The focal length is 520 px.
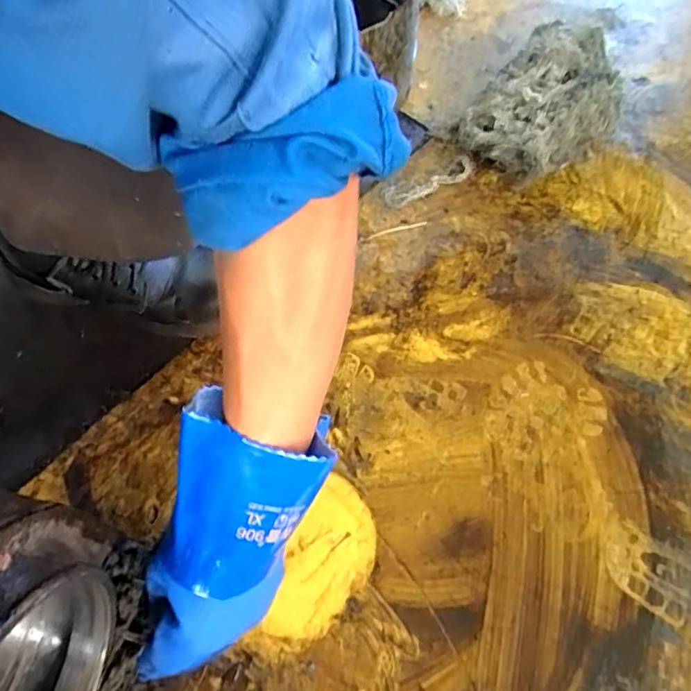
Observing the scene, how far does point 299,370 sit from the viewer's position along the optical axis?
11.52 inches

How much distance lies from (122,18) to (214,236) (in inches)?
4.17

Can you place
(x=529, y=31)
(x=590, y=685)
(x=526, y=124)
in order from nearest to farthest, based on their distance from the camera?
(x=590, y=685)
(x=526, y=124)
(x=529, y=31)

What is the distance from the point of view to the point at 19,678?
368 millimetres

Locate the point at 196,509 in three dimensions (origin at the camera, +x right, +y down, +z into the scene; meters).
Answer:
(-0.091, 0.101, 0.321)

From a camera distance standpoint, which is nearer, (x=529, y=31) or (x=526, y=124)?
(x=526, y=124)

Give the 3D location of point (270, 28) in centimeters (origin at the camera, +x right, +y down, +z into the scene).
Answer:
(-2.7, -11.6, 19.2)

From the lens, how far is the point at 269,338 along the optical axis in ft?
0.922

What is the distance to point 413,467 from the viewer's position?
532mm

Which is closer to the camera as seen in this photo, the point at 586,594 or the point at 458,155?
the point at 586,594

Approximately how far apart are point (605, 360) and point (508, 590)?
0.879 feet

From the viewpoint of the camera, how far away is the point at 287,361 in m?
0.289

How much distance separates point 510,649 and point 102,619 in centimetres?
34.4

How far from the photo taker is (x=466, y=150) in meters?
0.684

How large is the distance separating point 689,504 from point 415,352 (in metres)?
0.308

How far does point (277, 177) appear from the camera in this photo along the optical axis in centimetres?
21.5

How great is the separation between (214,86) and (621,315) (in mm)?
547

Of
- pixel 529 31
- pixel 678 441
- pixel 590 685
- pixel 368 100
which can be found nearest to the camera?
pixel 368 100

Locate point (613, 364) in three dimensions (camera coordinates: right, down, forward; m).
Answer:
(0.296, 0.021, 0.577)

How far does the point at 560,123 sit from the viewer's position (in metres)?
0.633

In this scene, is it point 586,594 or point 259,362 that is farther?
point 586,594

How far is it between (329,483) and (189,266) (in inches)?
11.08

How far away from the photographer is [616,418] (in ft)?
1.810
